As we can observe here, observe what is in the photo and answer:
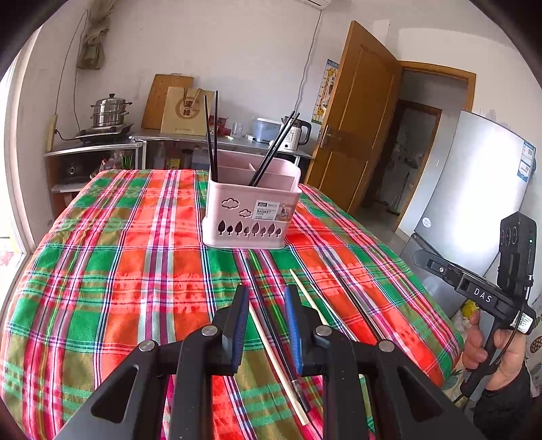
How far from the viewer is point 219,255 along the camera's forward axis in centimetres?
31.3

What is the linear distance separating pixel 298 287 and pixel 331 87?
1.546 m

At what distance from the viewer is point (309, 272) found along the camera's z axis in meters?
0.336

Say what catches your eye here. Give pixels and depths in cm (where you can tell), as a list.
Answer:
- wooden door (356,115): 132.5 cm
- plaid cloth (119,271): 22.7 cm
- pale wooden chopstick (278,366): 18.8 cm
- steamer pot (110,112): 81.8 cm
- fridge (474,190)
- dark chopstick (265,309): 25.0 cm

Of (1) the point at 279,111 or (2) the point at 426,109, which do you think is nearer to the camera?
(1) the point at 279,111

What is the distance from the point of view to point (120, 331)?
0.164 metres

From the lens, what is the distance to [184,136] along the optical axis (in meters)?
1.090

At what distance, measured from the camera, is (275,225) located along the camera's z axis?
13.73 inches

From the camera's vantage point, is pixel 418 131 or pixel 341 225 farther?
pixel 418 131

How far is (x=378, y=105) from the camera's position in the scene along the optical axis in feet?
4.437

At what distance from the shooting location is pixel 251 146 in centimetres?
119.7

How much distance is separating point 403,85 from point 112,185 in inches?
147.80

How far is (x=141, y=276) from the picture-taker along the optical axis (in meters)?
0.235

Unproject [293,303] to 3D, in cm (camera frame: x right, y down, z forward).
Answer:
(1.3, 3.3, 9.9)

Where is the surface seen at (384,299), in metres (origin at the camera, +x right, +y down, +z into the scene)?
(0.207, 0.112, 0.318)

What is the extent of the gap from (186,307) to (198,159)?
141.8cm

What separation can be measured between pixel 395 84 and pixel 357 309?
82.91 inches

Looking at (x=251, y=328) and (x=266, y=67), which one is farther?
(x=266, y=67)
